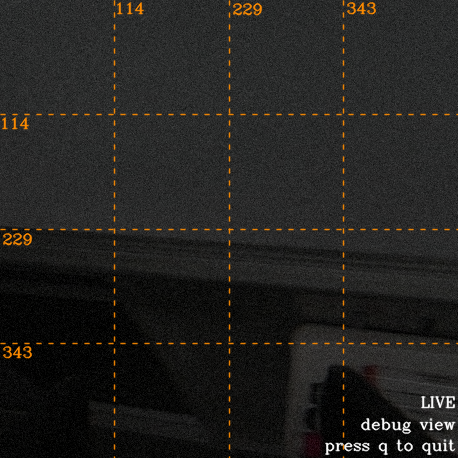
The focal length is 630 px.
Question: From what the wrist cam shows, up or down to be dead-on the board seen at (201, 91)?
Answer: Up.

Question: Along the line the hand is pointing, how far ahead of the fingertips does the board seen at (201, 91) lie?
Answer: 15.7 centimeters.

